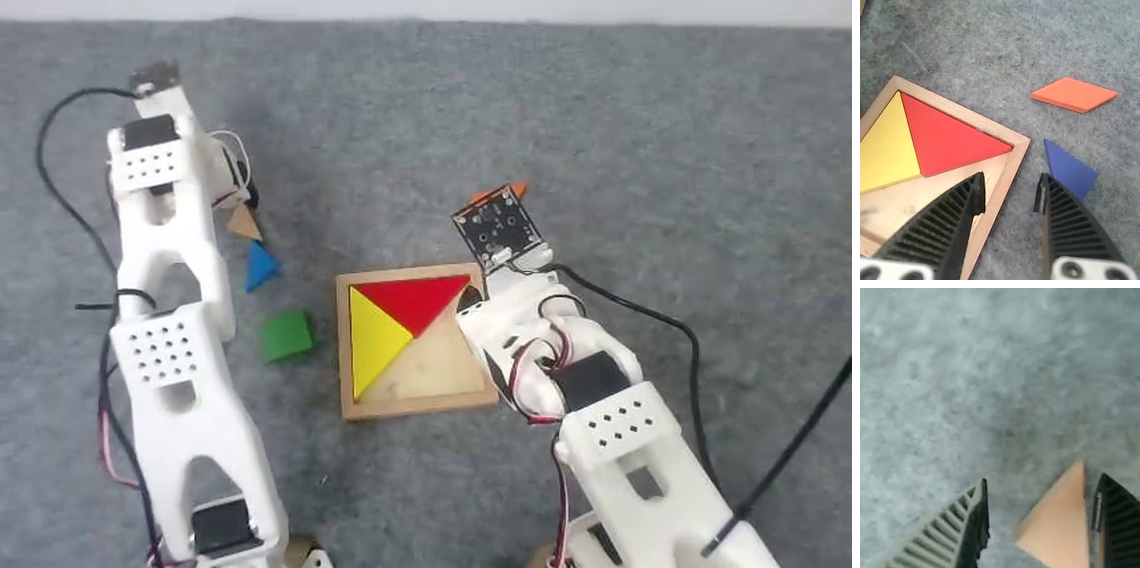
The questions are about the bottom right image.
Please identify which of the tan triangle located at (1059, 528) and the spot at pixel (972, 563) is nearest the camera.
spot at pixel (972, 563)

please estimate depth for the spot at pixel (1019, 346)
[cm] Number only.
12.8

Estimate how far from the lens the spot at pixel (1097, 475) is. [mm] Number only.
133

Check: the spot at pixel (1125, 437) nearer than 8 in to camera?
Yes.

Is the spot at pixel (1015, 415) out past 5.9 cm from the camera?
Yes.

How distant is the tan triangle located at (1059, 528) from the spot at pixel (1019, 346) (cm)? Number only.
6.3

